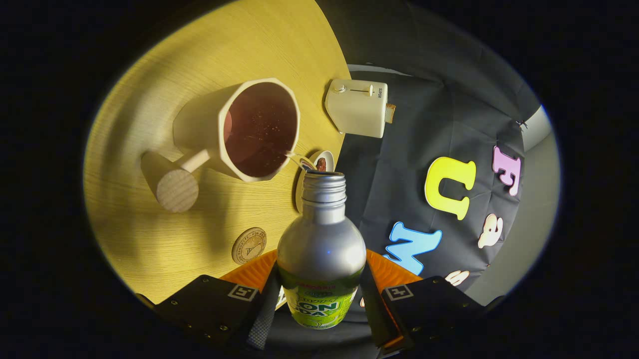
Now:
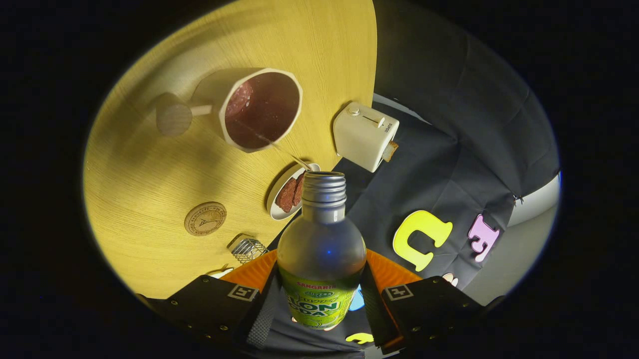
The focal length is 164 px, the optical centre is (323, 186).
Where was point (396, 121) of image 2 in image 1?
[384, 85]
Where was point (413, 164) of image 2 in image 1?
[413, 117]
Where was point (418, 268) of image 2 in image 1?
[460, 217]
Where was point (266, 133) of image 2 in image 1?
[276, 149]
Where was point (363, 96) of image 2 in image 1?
[339, 71]
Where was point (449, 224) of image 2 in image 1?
[471, 163]
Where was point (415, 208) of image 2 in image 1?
[433, 157]
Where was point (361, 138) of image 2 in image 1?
[358, 111]
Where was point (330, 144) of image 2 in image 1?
[330, 126]
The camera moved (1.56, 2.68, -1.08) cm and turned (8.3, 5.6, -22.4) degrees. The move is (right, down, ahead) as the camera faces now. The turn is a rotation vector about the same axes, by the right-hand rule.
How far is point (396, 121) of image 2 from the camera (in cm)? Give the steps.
Same point in image 1: (384, 85)
Lens distortion: too large to triangulate
Estimated depth: about 38.5 cm
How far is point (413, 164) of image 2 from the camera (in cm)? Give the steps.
Same point in image 1: (413, 117)
Lens distortion: too large to triangulate
Estimated depth: about 77.4 cm
